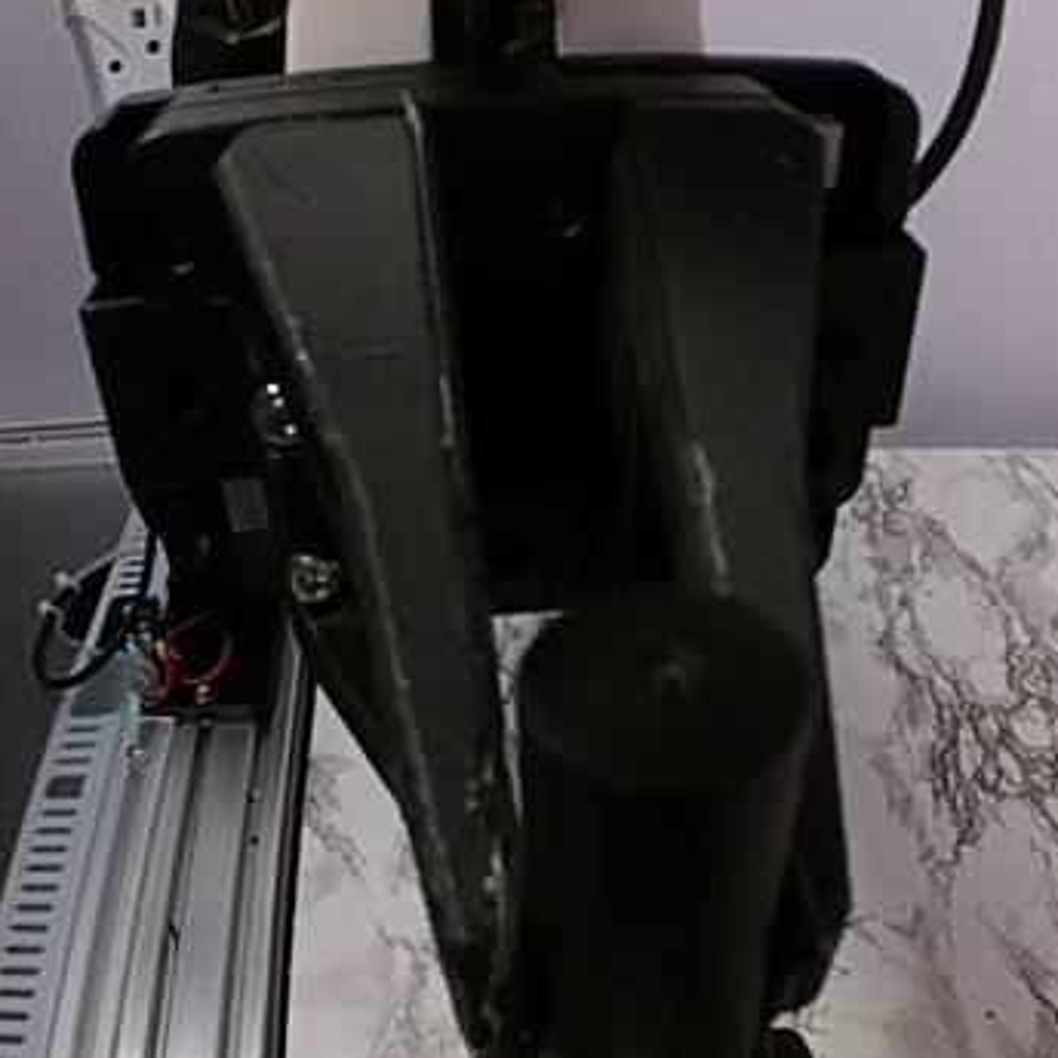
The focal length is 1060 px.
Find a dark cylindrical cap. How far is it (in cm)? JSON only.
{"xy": [665, 702], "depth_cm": 5.1}
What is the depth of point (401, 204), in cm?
9.1
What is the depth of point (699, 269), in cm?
9.1
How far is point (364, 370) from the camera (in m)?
0.081
